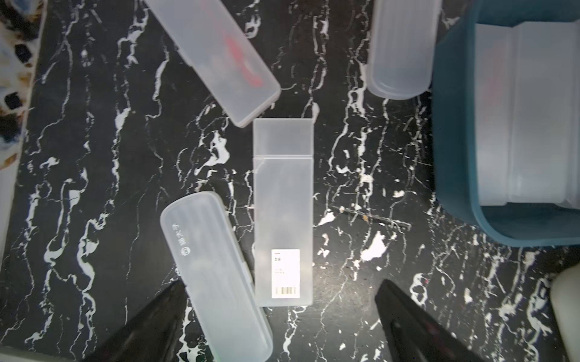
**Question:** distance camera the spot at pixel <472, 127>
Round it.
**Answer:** 19cm.

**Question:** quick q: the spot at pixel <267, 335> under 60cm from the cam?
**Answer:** Yes.

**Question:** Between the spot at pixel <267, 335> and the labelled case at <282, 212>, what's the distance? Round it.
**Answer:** 16cm.

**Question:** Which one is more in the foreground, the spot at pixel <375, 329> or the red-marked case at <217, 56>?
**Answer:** The red-marked case at <217, 56>.

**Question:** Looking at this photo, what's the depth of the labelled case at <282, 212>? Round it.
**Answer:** 24cm.

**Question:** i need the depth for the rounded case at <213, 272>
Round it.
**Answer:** 25cm.

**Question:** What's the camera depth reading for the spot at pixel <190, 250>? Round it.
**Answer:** 24cm.

